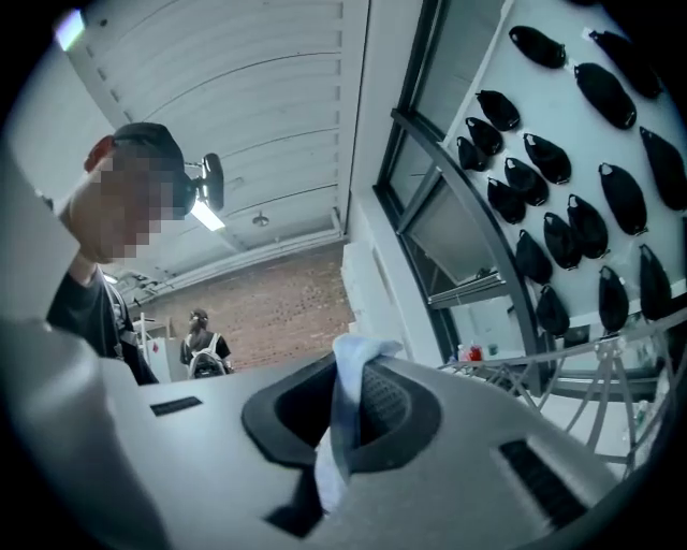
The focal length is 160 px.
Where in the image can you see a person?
(205, 347)

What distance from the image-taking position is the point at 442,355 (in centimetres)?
129.3

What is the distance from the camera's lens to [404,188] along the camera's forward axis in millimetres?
1575

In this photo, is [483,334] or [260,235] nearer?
[483,334]

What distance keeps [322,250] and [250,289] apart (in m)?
1.415

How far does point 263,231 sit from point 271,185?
3.133 feet

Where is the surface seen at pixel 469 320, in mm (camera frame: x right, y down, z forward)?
(1120, 450, 1193)

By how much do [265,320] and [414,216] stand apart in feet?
8.250

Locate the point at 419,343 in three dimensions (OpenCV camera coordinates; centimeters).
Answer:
(70.0, 67.9, 134.7)

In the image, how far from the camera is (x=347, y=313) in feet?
8.193

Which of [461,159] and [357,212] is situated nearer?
[461,159]

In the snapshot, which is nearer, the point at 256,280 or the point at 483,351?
the point at 483,351

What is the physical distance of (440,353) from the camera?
130.8 cm

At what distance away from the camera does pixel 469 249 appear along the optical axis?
3.455 feet

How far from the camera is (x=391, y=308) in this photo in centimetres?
145.5

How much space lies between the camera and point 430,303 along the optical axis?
138.8cm

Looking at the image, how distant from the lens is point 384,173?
1.669 metres

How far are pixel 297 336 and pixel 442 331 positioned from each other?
1978 mm
